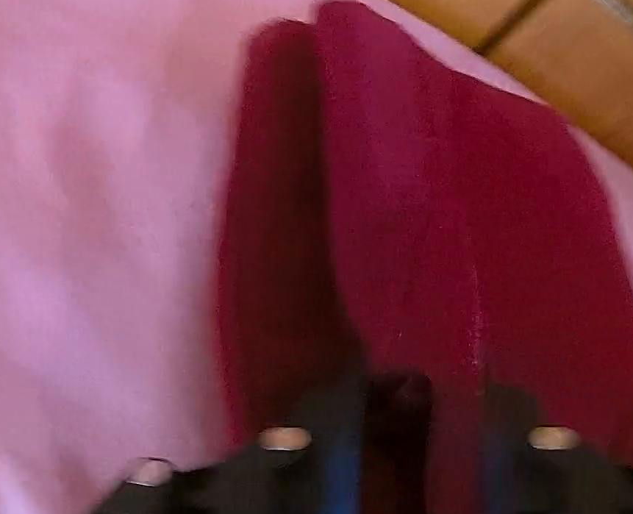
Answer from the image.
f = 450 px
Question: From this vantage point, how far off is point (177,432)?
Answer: 161 mm

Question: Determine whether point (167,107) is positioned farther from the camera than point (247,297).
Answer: yes

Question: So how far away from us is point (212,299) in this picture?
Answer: 196 mm

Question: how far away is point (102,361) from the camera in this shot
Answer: 160 mm

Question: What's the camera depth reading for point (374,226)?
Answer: 150 mm

